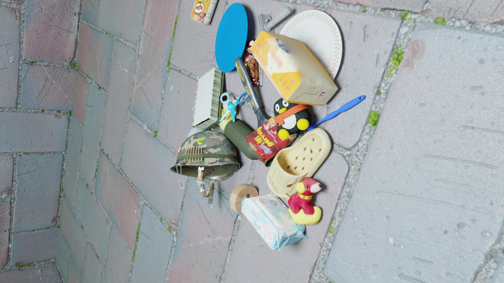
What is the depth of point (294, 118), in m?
0.907
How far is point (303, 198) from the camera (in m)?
0.923
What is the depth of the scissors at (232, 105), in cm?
116.5
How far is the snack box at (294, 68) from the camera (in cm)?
89.8
